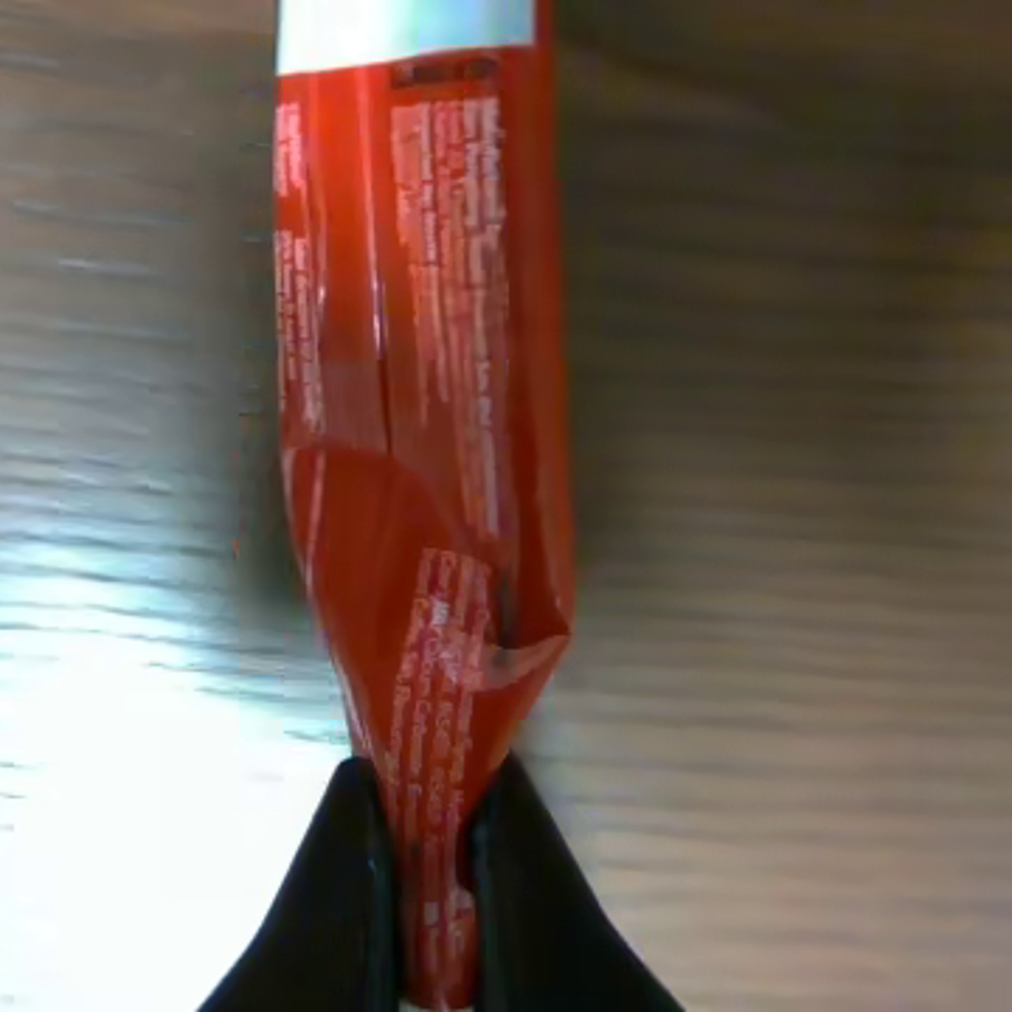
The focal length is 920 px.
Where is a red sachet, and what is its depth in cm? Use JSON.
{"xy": [414, 113], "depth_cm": 8.4}
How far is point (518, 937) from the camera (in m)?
0.061
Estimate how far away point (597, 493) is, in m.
0.118
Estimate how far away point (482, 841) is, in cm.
7.6
